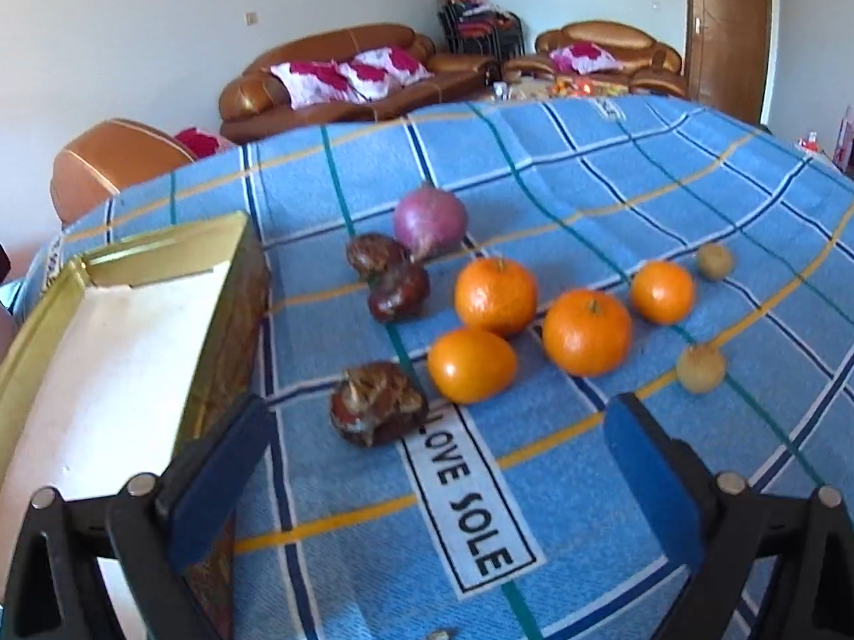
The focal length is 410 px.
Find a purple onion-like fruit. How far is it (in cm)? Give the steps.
Location: (431, 221)
Edge pixels: (395, 238), (465, 206)
Apparent size = √((465 - 395)² + (238 - 206)²) = 77 px
True size ≈ 5.3 cm
Depth = focal length × true size / apparent size = 410 × 5.3 / 77 = 28.2 cm
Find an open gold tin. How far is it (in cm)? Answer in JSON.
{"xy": [113, 360], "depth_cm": 22.1}
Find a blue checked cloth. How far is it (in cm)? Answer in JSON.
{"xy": [581, 494], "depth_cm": 14.9}
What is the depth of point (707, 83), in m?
3.016
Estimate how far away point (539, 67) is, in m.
2.906
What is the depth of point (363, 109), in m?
2.120
